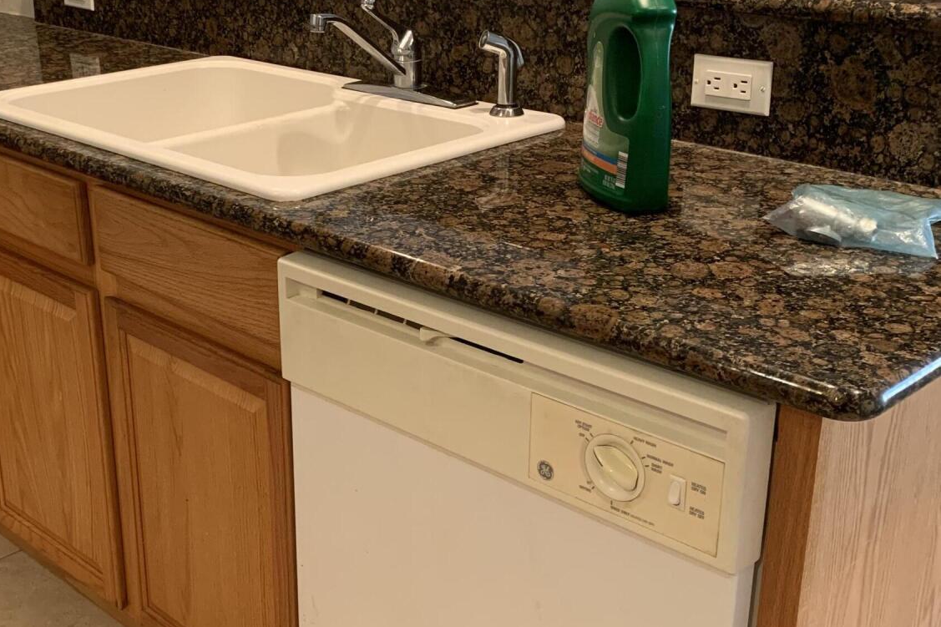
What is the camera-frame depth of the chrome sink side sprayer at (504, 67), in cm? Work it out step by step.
Edge pixels: (492, 31), (508, 117)
Physical size across the line of sight ≈ 12.7 cm
Size in the image = √((508 - 492)² + (117 - 31)²) = 87 px
Focal length ≈ 1250 px
Depth = focal length × physical size / size in the image = 1250 × 12.7 / 87 = 182.5 cm
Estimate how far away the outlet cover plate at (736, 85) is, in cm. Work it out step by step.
Edge pixels: (692, 80), (771, 89)
Physical size across the line of sight ≈ 10.8 cm
Size in the image = √((771 - 692)² + (89 - 80)²) = 80 px
Depth = focal length × physical size / size in the image = 1250 × 10.8 / 80 = 168.8 cm
